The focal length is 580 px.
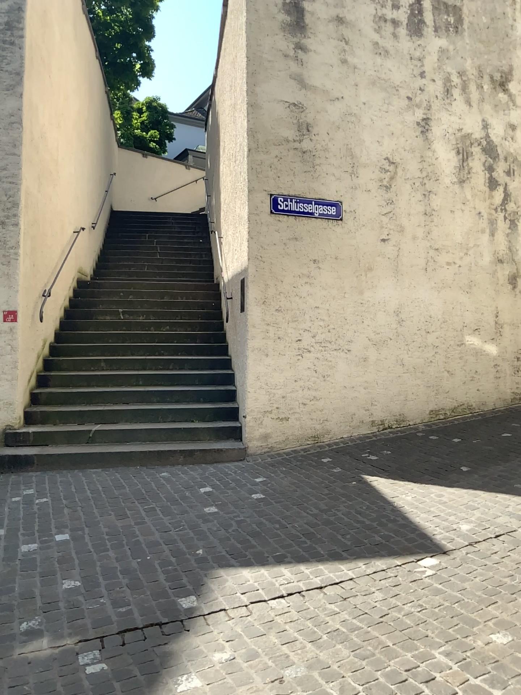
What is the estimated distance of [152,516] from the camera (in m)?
4.33

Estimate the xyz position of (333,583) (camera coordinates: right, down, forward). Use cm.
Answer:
(41, 136, 331)

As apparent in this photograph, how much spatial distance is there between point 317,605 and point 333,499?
1.60m

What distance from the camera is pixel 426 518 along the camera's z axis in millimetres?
4188

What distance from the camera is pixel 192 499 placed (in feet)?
15.4

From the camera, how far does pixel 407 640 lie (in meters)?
2.66

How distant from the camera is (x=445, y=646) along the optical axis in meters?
2.59

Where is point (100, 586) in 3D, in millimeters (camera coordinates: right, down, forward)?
(-920, 1374, 3303)

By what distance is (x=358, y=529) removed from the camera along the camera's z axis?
160 inches

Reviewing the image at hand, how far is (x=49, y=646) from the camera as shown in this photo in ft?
8.98

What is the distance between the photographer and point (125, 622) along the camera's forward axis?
2.94 m

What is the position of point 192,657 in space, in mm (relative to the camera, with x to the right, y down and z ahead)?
(-311, 1406, 2613)

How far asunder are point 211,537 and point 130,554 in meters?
0.57

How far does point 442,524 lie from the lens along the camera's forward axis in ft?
13.4
